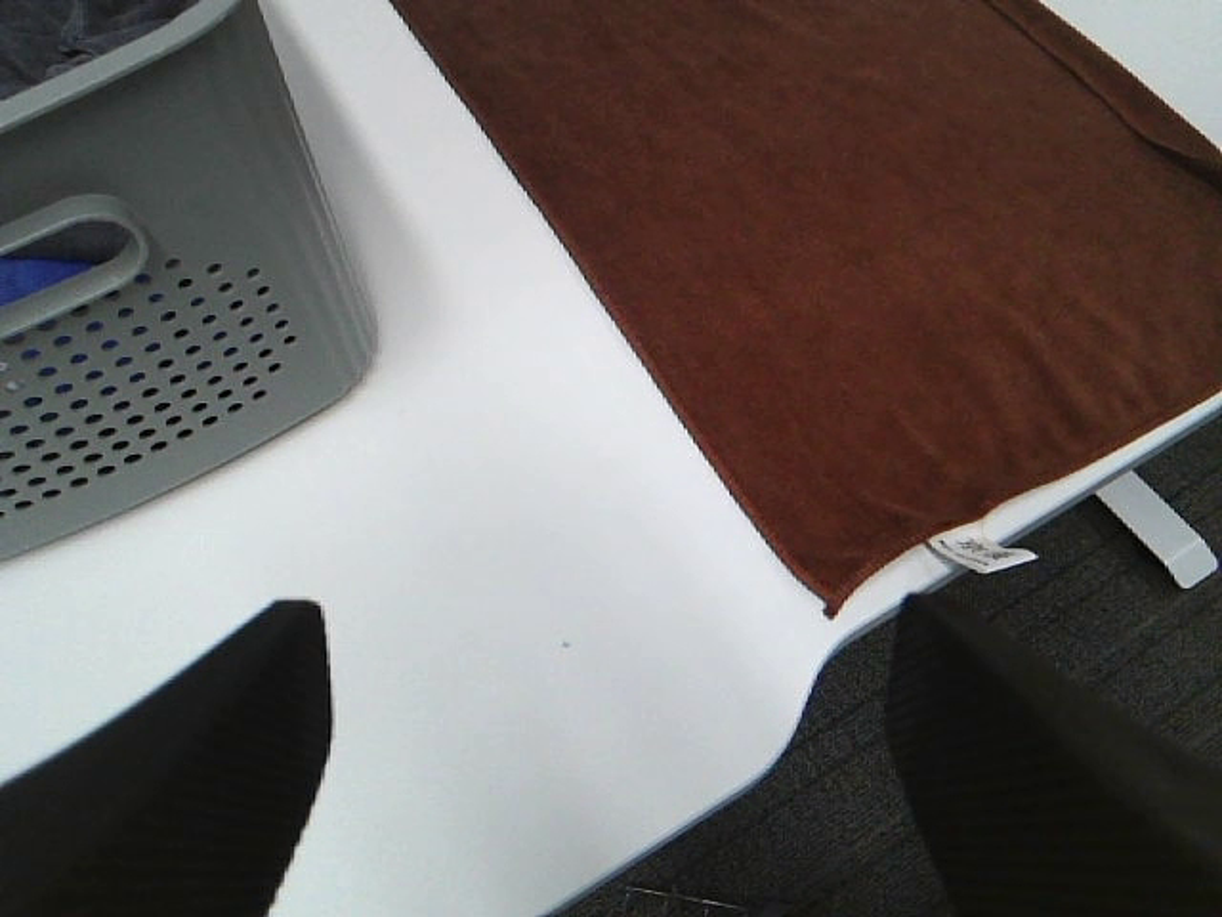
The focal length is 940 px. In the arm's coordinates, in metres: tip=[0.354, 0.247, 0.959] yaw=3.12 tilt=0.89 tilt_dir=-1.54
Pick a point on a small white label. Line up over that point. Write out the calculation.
Small white label: pixel (984, 554)
Going straight down, the gripper lands at: (633, 853)
Offset right in the picture ≈ 0.140 m
Offset up in the picture ≈ 0.108 m
Picture right, in the arm's axes = (cos(yaw), sin(yaw)) = (cos(3.12), sin(3.12)) = (-1.000, 0.022)
Picture up, in the arm's axes = (-sin(yaw), cos(yaw)) = (-0.022, -1.000)
Move = offset right * picture right + offset up * picture up = 0.140 * (-1.000, 0.022) + 0.108 * (-0.022, -1.000) = (-0.142, -0.105) m
Goal = tip + move = (0.354, 0.247) + (-0.142, -0.105) = (0.212, 0.142) m
Length of the move = sqrt((-0.142)^2 + (-0.105)^2) = 0.177 m
Lined up before moving (within 0.02 m)? 0.177 >= 0.02, so no
